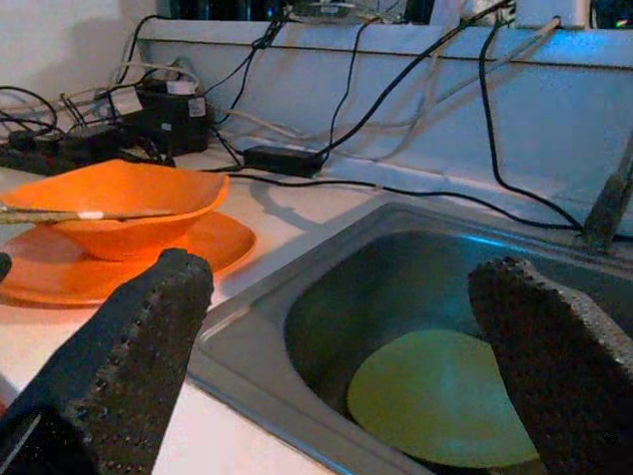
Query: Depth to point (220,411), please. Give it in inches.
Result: 9.1 inches
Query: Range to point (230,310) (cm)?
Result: 31.6 centimeters
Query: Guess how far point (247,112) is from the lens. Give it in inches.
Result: 28.8 inches
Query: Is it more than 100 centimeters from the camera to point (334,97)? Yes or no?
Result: no
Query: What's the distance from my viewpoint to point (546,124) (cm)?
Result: 47.6 centimeters
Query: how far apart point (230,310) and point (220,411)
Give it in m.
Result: 0.095 meters
